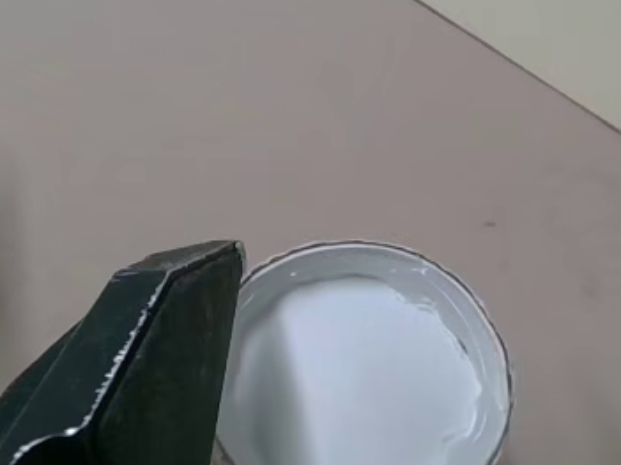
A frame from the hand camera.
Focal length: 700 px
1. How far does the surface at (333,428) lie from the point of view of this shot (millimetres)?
112 mm or so.
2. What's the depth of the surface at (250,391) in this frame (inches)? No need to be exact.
Roughly 5 in from the viewpoint.
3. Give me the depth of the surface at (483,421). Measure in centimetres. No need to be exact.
Close to 11 cm.
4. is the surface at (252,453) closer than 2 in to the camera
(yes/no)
no
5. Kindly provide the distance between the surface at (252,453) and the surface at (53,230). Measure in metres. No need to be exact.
~0.14 m
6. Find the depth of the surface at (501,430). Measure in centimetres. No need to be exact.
The depth is 11 cm.
